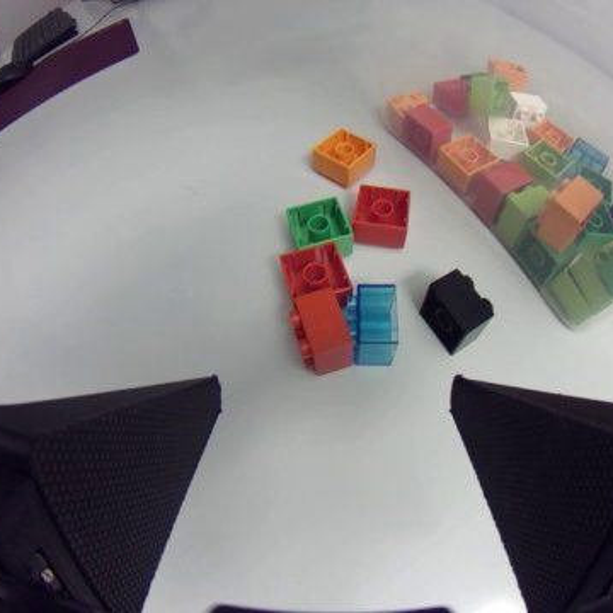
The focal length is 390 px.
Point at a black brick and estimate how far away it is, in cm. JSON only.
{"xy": [457, 310], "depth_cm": 18.1}
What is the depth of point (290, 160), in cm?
27.8
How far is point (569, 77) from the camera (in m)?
0.12
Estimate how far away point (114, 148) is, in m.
0.30
